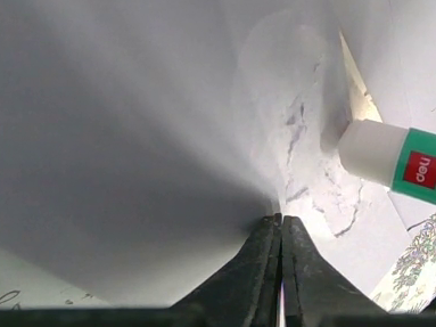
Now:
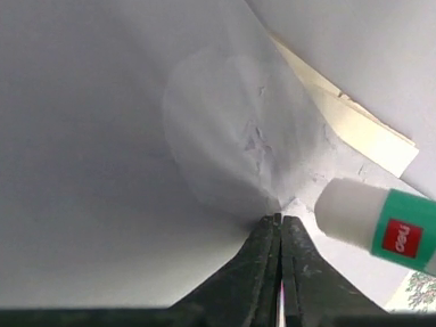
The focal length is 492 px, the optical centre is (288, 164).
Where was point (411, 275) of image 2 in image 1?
[398, 258]
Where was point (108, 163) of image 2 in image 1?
[140, 145]
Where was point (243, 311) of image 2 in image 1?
on the gripper
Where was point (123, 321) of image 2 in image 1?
on the gripper
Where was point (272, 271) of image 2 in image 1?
on the gripper
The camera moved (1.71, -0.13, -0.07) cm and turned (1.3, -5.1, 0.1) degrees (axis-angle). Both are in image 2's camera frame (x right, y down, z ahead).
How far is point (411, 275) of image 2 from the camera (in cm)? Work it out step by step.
Match in image 1: (398, 258)
Lens distortion: small
Without the rotation = (398, 258) rotated by (-1.3, 5.1, -0.1) degrees = (446, 272)
Disparity in x = 446 - 411 = 35 px
Pixels from centre = 446 - 288 = 158 px
Depth = (focal length × move right - pixels from centre × move ahead) / disparity = (492 × 1.71 - 158 × (-0.07)) / 35 = (841.32 - (-11.06)) / 35 = 852.38 / 35 = 24.4 cm
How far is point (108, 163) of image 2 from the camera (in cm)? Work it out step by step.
Match in image 1: (140, 145)
Lens distortion: small
Without the rotation = (140, 145) rotated by (-1.3, 5.1, -0.1) degrees = (187, 157)
Disparity in x = 187 - 108 = 79 px
Pixels from centre = 187 - 288 = -101 px
Depth = (focal length × move right - pixels from centre × move ahead) / disparity = (492 × 1.71 - (-101) × (-0.07)) / 79 = (841.32 - 7.07) / 79 = 834.25 / 79 = 10.6 cm
